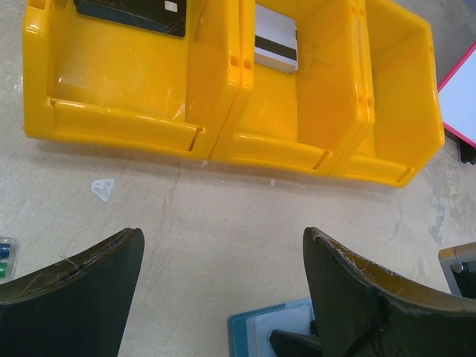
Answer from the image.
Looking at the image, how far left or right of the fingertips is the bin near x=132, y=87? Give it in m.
0.076 metres left
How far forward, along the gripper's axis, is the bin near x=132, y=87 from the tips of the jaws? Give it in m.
0.144 metres
